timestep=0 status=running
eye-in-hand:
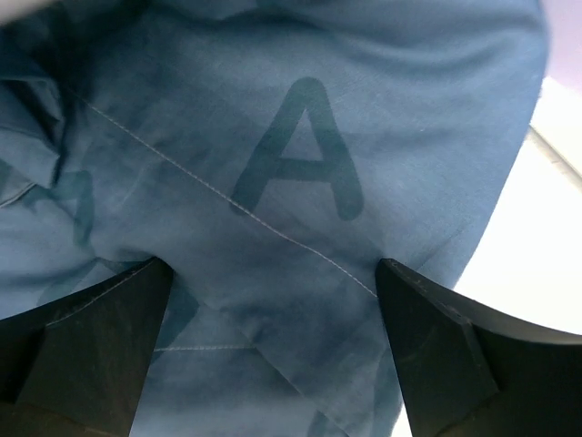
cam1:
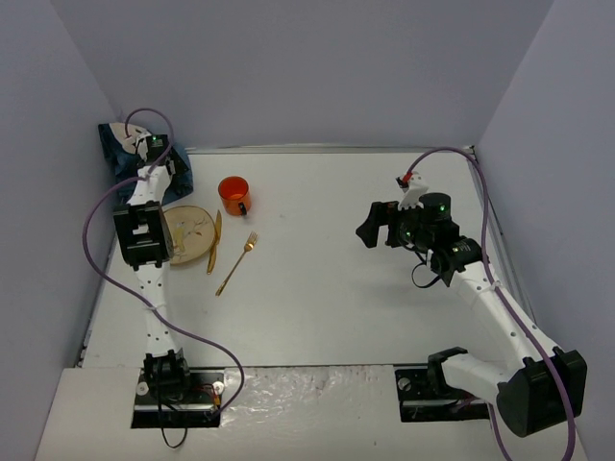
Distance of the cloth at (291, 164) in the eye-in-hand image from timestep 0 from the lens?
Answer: approx. 14 centimetres
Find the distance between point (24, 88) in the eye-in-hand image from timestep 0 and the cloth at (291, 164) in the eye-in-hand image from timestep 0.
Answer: approx. 10 centimetres
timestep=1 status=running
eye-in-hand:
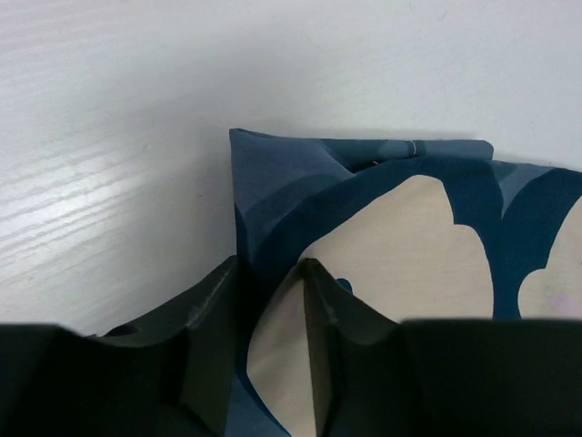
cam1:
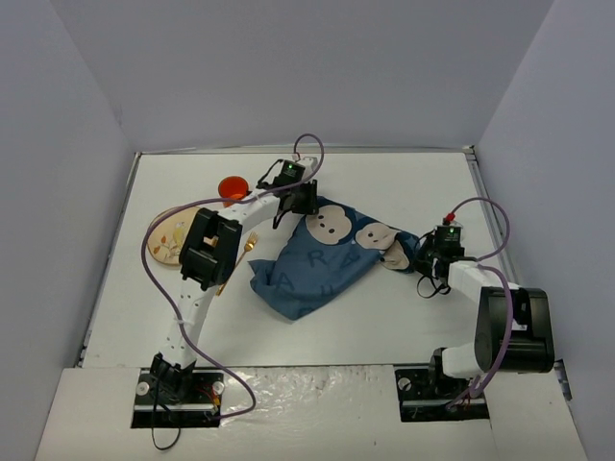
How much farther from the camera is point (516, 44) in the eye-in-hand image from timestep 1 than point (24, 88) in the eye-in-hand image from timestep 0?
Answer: 5 centimetres
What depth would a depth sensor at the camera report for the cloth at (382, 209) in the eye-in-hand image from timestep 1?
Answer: approx. 16 centimetres
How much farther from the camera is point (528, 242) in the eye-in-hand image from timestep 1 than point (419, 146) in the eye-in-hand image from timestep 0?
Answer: 4 centimetres
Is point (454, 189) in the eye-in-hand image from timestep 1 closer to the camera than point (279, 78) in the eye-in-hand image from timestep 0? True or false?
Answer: false
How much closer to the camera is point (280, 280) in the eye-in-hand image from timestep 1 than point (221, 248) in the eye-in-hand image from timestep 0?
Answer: 3 centimetres
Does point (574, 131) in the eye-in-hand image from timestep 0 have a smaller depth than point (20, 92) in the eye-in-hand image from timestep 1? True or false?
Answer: false
